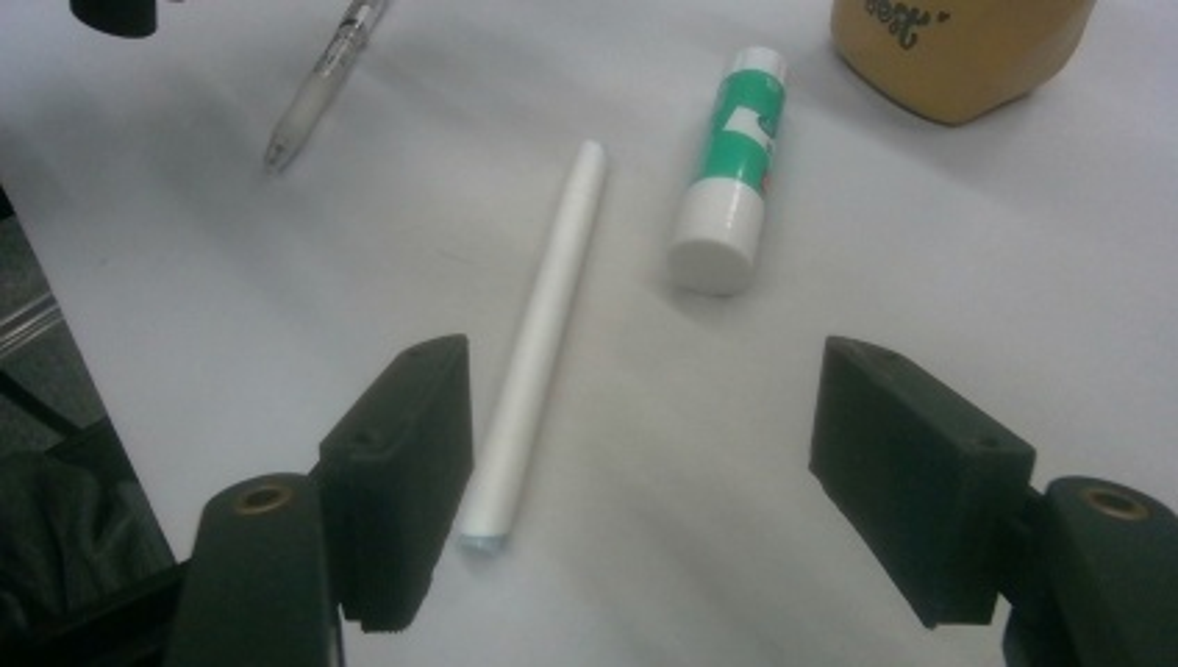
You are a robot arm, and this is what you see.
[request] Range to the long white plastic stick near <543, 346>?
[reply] 7.1 inches
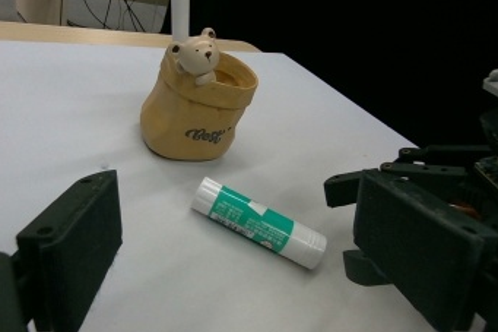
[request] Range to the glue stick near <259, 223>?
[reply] 8.6 inches
